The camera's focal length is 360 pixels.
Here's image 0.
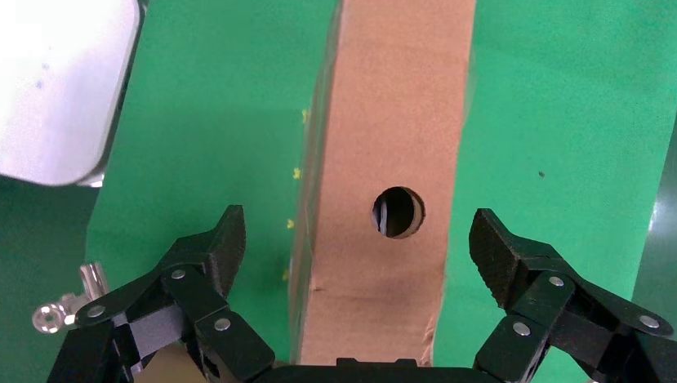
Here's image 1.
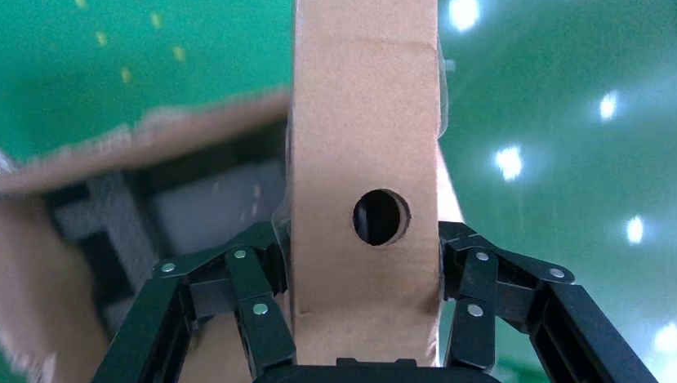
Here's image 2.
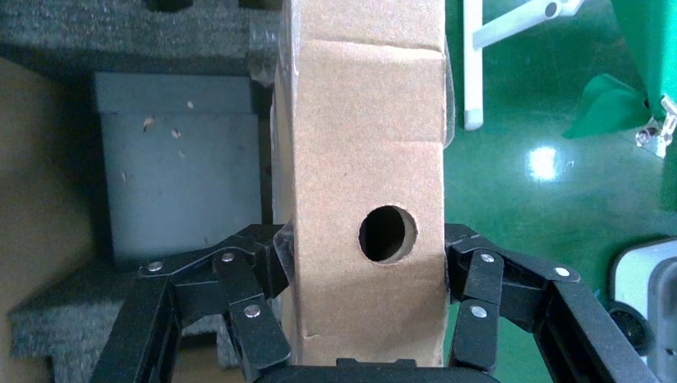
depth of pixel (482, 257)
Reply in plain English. 11.2 cm or so.
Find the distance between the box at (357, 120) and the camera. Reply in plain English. 11.5 cm from the camera.
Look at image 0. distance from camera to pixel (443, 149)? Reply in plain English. It's 12.2 cm away.
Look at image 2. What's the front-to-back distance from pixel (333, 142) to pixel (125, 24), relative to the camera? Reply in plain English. Pixel (125, 24) is farther by 17.4 cm.
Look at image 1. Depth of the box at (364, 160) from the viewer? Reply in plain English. It's roughly 11.7 cm from the lens.
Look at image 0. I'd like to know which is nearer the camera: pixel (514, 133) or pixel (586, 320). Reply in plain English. That would be pixel (586, 320).
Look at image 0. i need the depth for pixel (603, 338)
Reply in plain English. Maybe 9.1 cm.
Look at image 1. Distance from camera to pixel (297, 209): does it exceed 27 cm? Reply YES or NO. NO.
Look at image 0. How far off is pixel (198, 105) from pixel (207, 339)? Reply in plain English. Roughly 23.6 cm in a straight line.
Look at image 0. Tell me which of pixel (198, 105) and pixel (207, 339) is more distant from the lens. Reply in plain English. pixel (198, 105)
